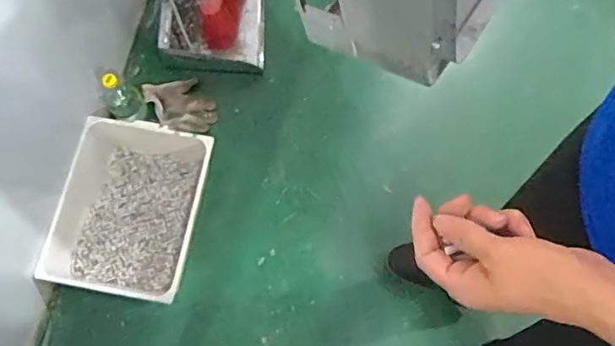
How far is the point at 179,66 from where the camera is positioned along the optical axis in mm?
1326

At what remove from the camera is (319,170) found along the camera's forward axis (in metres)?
1.27

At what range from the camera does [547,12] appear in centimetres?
141.1

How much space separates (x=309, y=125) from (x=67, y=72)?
535 millimetres

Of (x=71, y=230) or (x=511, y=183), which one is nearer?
(x=71, y=230)

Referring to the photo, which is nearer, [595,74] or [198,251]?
[198,251]

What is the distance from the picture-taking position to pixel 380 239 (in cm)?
123.3

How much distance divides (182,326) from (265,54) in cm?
66.3

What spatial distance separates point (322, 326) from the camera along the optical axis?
1158 millimetres

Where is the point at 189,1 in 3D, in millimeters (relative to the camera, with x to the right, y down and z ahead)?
(-298, -435, 1379)

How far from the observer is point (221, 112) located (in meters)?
1.30

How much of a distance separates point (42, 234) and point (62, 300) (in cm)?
15.9

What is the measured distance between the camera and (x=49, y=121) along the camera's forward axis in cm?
109.5

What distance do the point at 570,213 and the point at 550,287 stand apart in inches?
14.55

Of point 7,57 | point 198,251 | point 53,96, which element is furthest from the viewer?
point 198,251

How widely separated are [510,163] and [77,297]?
1048 mm

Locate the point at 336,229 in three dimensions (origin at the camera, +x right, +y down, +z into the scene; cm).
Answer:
(6.6, 12.9, 123.1)

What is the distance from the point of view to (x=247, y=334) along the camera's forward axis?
1148mm

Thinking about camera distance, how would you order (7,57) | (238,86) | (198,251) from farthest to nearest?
(238,86), (198,251), (7,57)

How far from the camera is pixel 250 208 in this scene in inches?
48.77

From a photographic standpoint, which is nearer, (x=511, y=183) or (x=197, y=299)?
(x=197, y=299)

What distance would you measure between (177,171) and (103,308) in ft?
1.10

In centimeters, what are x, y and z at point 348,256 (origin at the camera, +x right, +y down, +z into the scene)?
(9.1, 18.4, 120.9)
